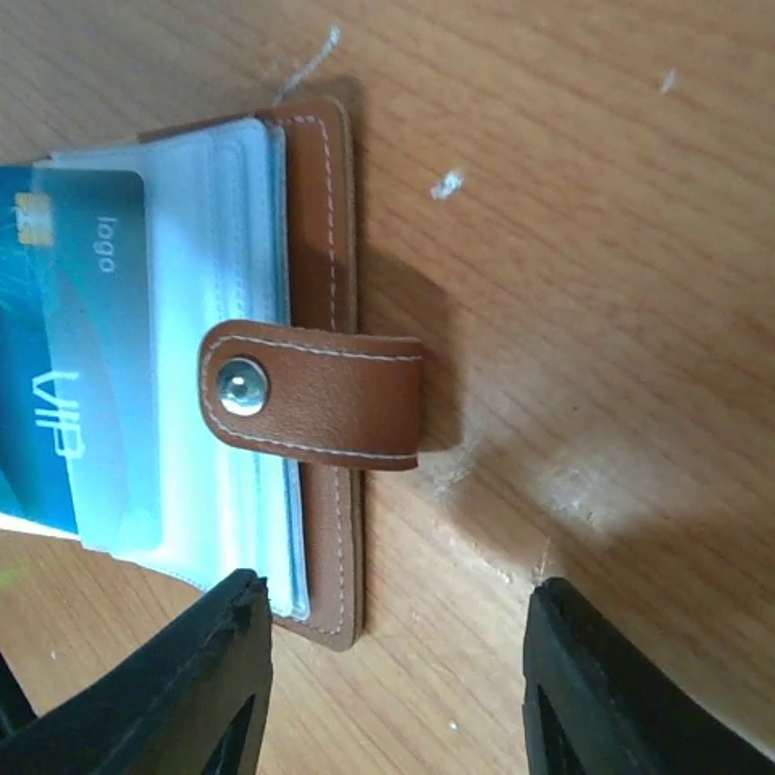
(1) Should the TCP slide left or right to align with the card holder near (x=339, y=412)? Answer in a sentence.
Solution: Aligning the TCP with the card holder near (x=339, y=412) requires a shift to the left.
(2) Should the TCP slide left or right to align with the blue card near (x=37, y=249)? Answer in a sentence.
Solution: Aligning the TCP with the blue card near (x=37, y=249) requires a shift to the left.
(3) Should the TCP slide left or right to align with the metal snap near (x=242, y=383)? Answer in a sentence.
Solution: Aligning the TCP with the metal snap near (x=242, y=383) requires a shift to the left.
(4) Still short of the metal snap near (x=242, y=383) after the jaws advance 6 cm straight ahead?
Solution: no
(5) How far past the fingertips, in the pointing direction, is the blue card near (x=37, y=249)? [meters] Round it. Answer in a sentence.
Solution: The forward distance from the fingertips along the gripper's axis to the blue card near (x=37, y=249) is 0.06 m.
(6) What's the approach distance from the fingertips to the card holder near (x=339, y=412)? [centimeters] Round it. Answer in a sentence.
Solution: The forward distance from the fingertips along the gripper's axis to the card holder near (x=339, y=412) is 2 cm.
